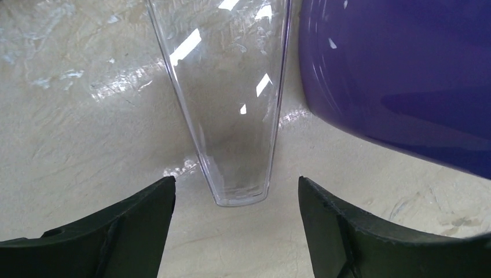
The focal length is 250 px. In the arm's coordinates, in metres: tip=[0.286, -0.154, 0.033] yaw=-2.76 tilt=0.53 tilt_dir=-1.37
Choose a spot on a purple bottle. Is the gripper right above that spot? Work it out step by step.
Purple bottle: pixel (356, 43)
Spot straight below the gripper: (233, 164)
Offset right in the image ≈ 0.077 m
Offset up in the image ≈ 0.080 m
Image right, in the arm's axes = (cos(yaw), sin(yaw)) = (cos(-2.76), sin(-2.76)) = (-0.928, -0.372)
Image up, in the arm's axes = (-sin(yaw), cos(yaw)) = (0.372, -0.928)
Move = offset right × image right + offset up × image up = 0.077 × (-0.928, -0.372) + 0.080 × (0.372, -0.928) = (-0.042, -0.103) m
Goal = tip + move = (0.286, -0.154) + (-0.042, -0.103) = (0.244, -0.257) m
Distance to move = √((-0.042)² + (-0.103)²) = 0.111 m
Lined up (within 0.02 m)? 0.111 ≥ 0.02, so no
